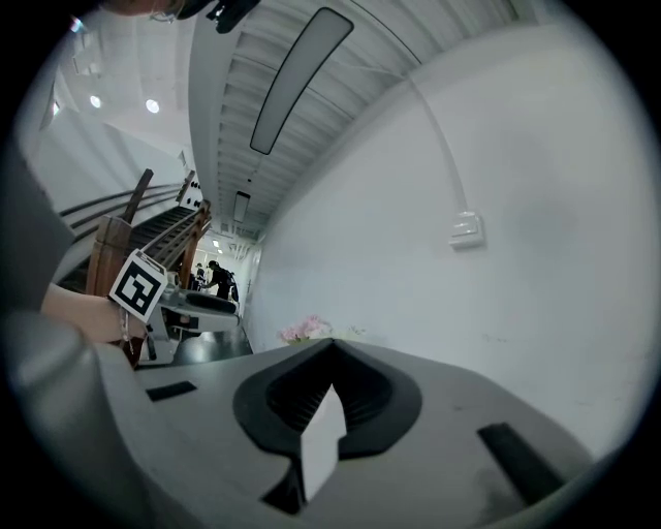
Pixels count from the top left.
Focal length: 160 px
i need the depth for pixel <435, 332>
1. 561 millimetres
2. 359 millimetres
-> 2
Distance of pixel <282, 352> from the lens?
1. 83 millimetres
2. 32 millimetres
3. 51 millimetres
-> 1
Say the depth of pixel <411, 178>.
1. 534 millimetres
2. 2029 millimetres
3. 1300 millimetres
4. 833 millimetres
-> 1
Of pixel <223, 132> and pixel <260, 303>, which is a longer way from the camera?
1. pixel <260, 303>
2. pixel <223, 132>
-> 1
What's the distance to pixel <428, 263> from the camera position?
1. 428 millimetres
2. 859 millimetres
-> 1
Find the depth of pixel <293, 249>.
1. 1439 millimetres
2. 2628 millimetres
3. 4799 millimetres
4. 8763 millimetres
-> 1
